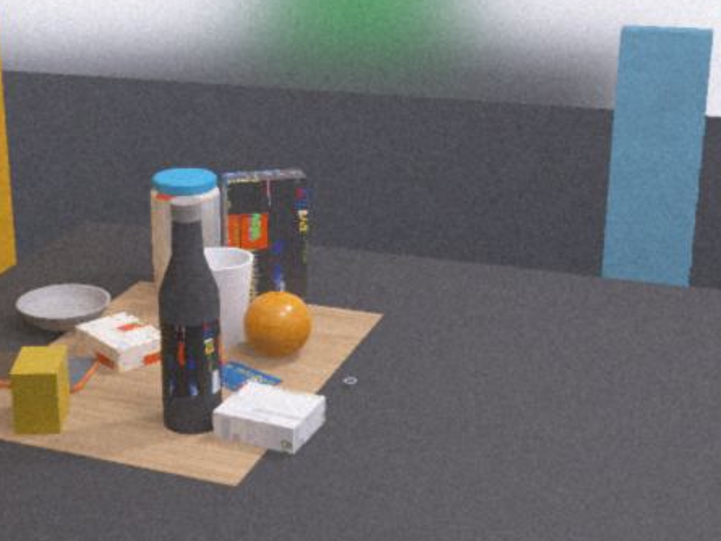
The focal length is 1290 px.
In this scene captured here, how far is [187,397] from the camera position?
4.080 ft

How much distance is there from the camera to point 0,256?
6.333ft

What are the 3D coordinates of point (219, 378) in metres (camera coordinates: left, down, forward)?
(0.138, 0.106, 1.260)

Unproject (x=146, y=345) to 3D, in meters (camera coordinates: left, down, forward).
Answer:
(0.234, 0.083, 1.403)

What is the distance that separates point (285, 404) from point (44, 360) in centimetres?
24.3

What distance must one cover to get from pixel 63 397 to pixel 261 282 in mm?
343

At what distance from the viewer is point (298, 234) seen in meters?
1.53

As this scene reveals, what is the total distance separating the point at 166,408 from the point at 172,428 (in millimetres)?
20

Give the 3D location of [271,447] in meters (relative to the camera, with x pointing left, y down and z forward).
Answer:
(0.085, 0.169, 1.231)

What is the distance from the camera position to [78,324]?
4.841 ft

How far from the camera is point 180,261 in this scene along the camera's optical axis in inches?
47.66

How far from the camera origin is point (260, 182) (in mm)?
1500

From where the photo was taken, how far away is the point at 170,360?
1235mm

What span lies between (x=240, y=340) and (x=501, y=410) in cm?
32.1

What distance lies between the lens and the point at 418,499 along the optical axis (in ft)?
3.79

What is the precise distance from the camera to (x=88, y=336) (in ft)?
4.66

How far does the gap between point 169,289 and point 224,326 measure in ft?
0.79
